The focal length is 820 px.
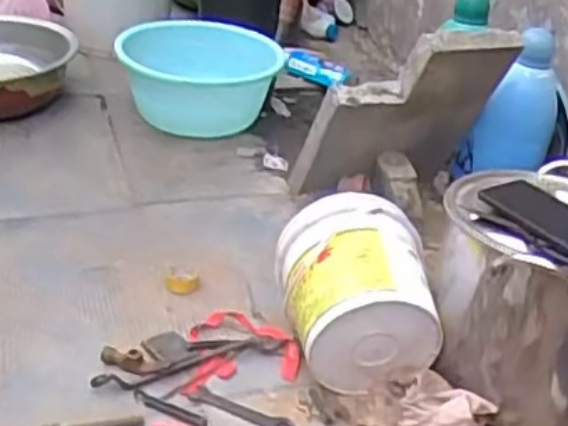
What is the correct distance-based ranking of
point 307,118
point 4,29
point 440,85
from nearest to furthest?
point 440,85, point 4,29, point 307,118

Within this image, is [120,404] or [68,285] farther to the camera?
[68,285]

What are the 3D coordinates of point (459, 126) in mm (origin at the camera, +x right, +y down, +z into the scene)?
(307, -151, 1423)

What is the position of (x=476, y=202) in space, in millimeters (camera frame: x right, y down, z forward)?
(238, -13, 1011)

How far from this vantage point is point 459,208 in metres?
1.00

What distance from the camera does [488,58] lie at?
129.1 centimetres

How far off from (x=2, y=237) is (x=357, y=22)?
1.37 meters

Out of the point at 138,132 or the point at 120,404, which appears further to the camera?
the point at 138,132

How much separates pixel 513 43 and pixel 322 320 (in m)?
0.60

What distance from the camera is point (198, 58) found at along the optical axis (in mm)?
1569

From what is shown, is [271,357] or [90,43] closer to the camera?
[271,357]

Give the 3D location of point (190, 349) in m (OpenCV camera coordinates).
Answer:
(-0.129, 0.187, 1.123)

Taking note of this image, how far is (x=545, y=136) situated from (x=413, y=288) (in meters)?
0.57

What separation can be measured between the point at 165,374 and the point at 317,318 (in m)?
0.23

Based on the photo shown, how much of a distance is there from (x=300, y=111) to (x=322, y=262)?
2.783ft

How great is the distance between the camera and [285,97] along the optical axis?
6.038 ft

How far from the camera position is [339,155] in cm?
142.6

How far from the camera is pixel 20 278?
1177 mm

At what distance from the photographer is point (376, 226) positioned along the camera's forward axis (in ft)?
3.51

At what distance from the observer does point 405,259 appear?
3.479 ft

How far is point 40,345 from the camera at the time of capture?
42.97 inches

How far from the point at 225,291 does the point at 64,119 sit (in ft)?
1.82

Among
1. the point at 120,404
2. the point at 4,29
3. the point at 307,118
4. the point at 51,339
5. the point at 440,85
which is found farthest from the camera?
the point at 307,118
